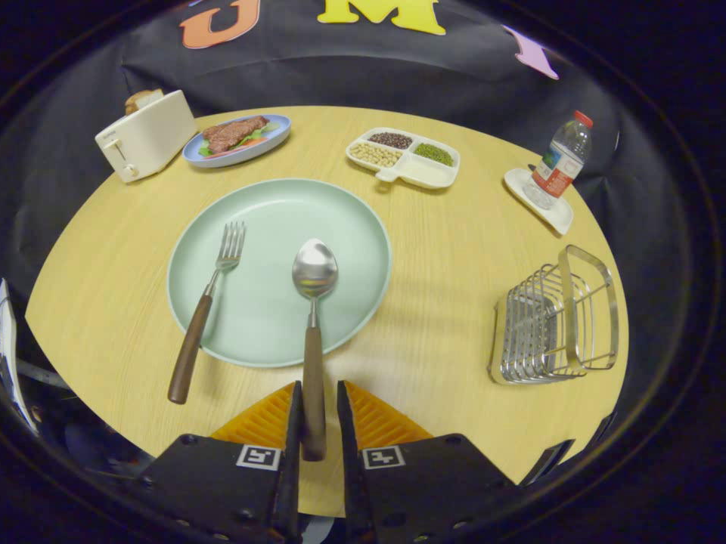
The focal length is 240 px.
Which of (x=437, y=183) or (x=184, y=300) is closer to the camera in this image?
(x=184, y=300)

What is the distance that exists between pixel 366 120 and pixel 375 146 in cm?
18.2

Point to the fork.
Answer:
(208, 302)

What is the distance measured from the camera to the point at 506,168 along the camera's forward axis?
14.92 inches

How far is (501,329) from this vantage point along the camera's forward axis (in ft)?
0.61

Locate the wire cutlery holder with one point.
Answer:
(552,321)

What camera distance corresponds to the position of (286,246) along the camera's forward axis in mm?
223

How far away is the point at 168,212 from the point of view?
0.24 m

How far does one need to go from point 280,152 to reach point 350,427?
40.4 cm

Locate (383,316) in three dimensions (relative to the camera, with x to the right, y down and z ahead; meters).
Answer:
(0.017, 0.043, 0.199)

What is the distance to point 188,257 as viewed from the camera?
197 mm

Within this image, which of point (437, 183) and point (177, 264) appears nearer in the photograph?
point (177, 264)

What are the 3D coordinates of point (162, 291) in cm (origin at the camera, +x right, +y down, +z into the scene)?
(-20.2, 2.2, 18.6)

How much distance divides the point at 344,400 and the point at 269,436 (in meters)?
0.05

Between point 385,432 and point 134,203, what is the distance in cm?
47.4

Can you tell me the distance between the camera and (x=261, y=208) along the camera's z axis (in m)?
0.25

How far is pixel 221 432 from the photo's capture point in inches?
2.71

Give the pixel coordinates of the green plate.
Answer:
(359, 227)

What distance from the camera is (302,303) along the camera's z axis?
0.638 feet

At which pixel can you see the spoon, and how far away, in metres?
(314, 317), 0.176 metres
